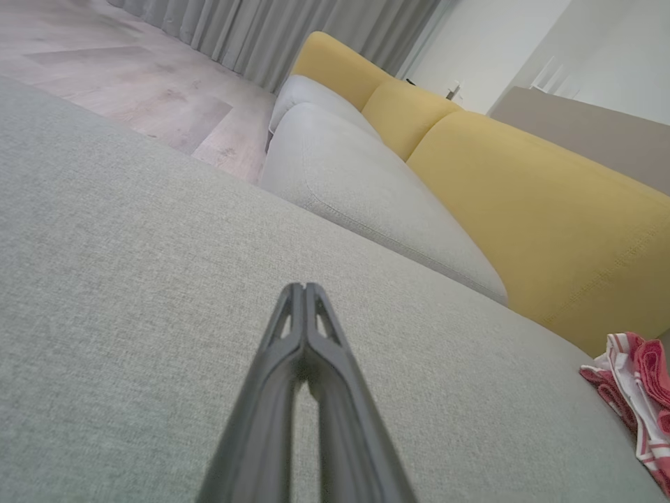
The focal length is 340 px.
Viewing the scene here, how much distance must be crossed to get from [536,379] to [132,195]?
1.349 ft

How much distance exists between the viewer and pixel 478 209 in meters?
1.094

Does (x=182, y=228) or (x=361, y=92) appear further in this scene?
(x=361, y=92)

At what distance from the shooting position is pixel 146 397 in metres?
0.134

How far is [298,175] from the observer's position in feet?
2.252

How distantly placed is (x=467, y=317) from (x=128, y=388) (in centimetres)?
35.1

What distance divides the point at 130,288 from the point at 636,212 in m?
0.904

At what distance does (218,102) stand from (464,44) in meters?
1.691

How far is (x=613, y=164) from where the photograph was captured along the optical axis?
114.1 centimetres

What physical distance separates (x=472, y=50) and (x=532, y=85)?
71.5 centimetres

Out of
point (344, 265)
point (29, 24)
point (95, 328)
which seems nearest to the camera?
point (95, 328)

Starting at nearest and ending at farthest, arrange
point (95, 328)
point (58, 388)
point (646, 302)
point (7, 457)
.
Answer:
point (7, 457) < point (58, 388) < point (95, 328) < point (646, 302)

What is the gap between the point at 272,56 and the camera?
3.220 metres

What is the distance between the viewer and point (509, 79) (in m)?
1.790

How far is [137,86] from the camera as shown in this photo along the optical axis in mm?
1525

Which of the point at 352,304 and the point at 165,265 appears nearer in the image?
the point at 165,265

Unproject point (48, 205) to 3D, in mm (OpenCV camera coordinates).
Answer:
(-170, -28, 185)

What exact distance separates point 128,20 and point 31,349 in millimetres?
3487

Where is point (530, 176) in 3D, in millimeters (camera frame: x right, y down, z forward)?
(531, -205, 985)

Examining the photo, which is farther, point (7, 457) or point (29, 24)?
point (29, 24)

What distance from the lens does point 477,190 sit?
114.5 centimetres

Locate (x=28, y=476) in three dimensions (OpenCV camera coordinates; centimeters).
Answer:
(-10.0, 7.3, 9.4)

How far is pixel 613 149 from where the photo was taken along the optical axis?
1161 millimetres
